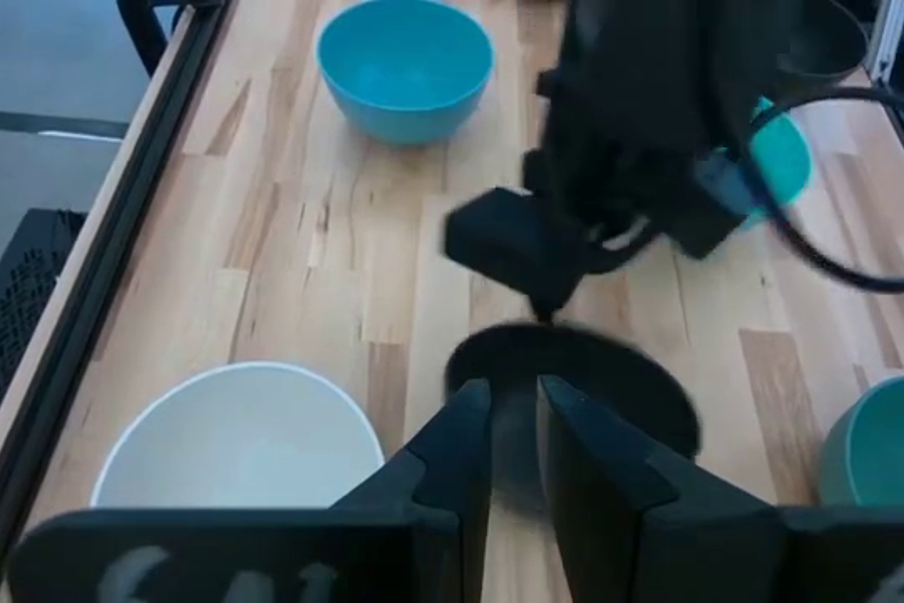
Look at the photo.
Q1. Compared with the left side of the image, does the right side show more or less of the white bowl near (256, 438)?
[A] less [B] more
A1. [A]

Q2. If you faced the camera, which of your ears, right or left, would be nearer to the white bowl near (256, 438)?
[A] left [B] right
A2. [B]

